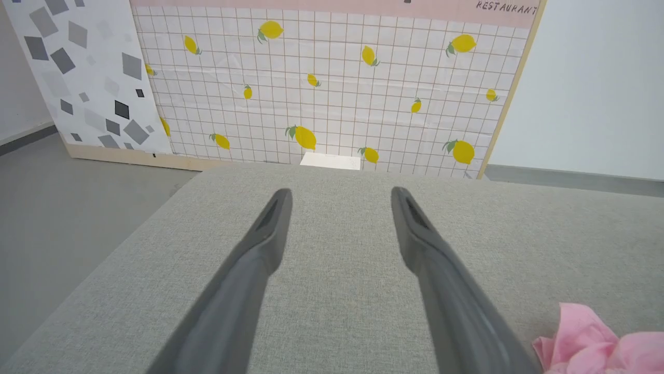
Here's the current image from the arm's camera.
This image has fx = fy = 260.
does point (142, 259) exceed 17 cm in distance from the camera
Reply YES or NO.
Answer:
YES
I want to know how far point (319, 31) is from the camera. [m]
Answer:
0.739 m
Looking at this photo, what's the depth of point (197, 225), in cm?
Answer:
32.6 cm
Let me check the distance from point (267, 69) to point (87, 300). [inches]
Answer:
29.1 in
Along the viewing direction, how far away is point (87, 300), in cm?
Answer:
23.8 cm
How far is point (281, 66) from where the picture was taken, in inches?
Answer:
31.6 in
